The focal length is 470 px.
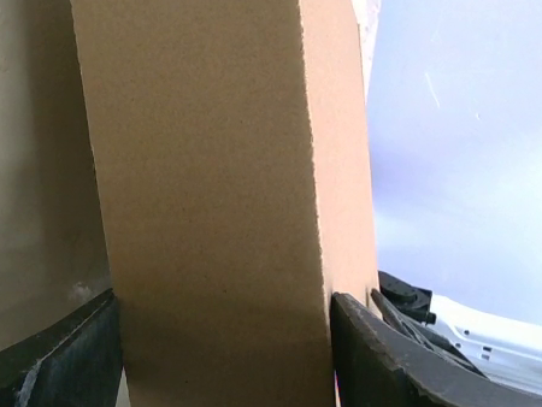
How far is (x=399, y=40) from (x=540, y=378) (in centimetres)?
52.2

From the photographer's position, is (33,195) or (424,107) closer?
(33,195)

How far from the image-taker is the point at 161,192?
119 mm

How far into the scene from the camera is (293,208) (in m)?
0.114

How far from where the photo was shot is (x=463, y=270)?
82.4 centimetres

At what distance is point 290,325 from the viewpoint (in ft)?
0.385

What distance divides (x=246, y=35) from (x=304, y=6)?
0.016m

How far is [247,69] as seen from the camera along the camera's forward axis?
4.40 inches

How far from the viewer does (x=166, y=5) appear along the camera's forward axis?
0.370 ft

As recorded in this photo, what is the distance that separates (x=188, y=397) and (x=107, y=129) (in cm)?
7.5

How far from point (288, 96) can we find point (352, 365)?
2.57 inches

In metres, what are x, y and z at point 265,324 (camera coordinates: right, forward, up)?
(-0.001, 0.118, -0.031)

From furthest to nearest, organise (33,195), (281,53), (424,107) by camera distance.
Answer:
(424,107) > (33,195) > (281,53)

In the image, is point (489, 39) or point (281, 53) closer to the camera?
point (281, 53)

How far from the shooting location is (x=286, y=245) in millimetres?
116

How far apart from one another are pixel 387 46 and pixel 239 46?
2.354ft

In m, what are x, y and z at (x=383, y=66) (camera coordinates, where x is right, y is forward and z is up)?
(0.183, 0.778, 0.222)

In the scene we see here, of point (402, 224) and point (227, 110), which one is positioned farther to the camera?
point (402, 224)

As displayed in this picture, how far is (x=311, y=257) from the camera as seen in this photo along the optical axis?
11.5 cm

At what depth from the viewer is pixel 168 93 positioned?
115 mm

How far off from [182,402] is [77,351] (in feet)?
0.131

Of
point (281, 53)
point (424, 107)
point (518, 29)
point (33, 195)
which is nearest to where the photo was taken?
point (281, 53)

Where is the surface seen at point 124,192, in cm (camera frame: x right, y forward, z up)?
(-3.8, 12.1, 0.3)
